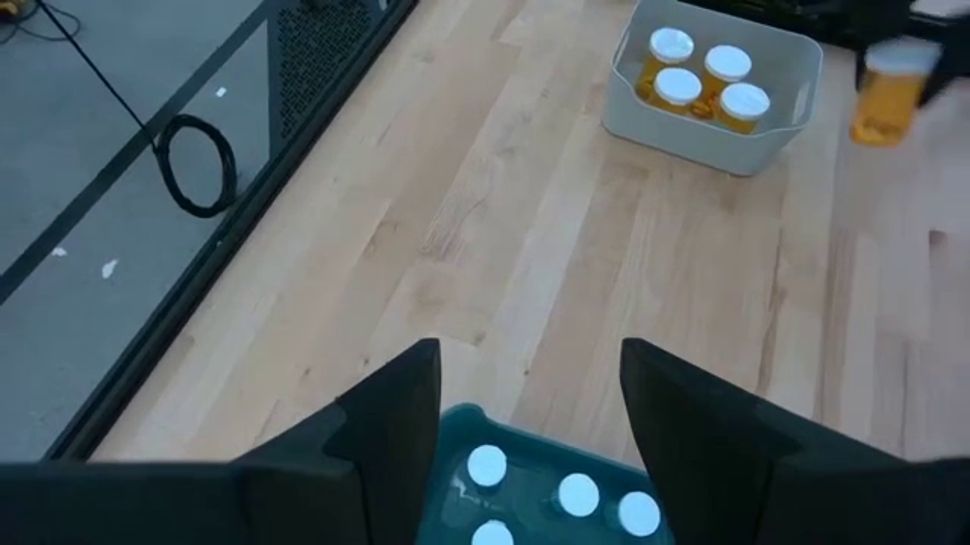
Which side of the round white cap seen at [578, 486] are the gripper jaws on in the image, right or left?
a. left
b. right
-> a. left
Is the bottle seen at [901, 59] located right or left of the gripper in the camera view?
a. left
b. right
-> b. right
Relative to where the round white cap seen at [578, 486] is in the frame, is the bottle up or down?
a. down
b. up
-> b. up
